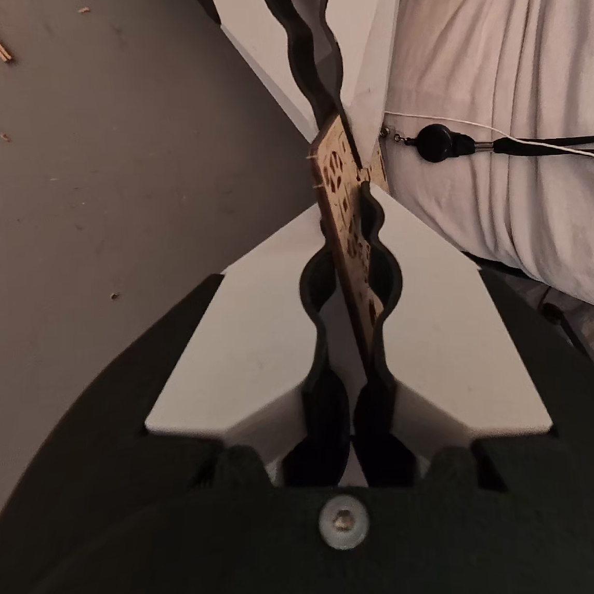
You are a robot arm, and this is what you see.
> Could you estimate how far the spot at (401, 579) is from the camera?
5.0 centimeters
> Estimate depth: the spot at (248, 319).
8.7 centimeters
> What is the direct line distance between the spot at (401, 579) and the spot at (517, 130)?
32.6 centimeters
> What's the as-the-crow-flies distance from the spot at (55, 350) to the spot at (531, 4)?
37.0 centimeters
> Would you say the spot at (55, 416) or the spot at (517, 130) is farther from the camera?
the spot at (517, 130)
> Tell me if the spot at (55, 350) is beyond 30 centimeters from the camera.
no
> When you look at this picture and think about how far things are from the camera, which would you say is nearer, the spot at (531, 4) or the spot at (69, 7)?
the spot at (69, 7)
